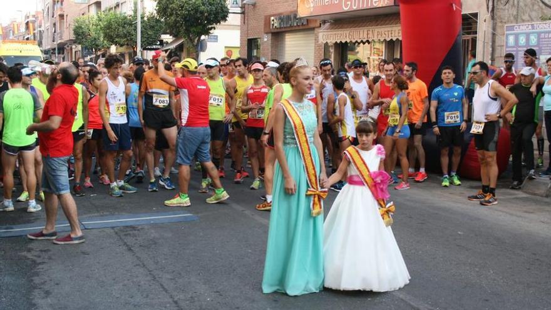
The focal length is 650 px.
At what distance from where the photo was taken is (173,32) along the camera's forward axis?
34.8 m

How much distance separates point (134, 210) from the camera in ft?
26.5

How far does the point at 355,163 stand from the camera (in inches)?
205

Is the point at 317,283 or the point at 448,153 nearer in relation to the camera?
the point at 317,283

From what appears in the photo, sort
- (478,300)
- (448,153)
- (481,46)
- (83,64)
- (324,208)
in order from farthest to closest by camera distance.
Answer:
(481,46)
(83,64)
(448,153)
(324,208)
(478,300)

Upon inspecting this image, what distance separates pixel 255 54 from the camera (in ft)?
94.1

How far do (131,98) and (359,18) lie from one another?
40.1 ft

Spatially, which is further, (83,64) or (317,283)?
(83,64)

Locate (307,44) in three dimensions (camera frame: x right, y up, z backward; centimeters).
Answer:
(123, 422, -2478)

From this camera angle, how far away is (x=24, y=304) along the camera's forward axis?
4.76 meters

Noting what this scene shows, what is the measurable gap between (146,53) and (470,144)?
4159 centimetres

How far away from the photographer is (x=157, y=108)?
9492 millimetres

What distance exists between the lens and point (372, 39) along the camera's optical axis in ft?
64.6

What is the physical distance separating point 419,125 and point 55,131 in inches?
240

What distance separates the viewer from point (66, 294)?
4977mm

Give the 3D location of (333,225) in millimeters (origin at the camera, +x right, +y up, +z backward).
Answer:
(460, -562, -5176)

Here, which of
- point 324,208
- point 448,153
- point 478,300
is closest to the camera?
point 478,300

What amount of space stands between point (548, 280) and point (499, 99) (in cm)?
417

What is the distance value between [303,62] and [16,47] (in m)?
30.5

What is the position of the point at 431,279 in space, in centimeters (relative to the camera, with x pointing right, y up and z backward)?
(130, -104, -542)

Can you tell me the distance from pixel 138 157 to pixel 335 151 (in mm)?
3191

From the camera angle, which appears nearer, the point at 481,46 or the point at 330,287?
the point at 330,287

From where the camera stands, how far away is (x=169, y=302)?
480 centimetres
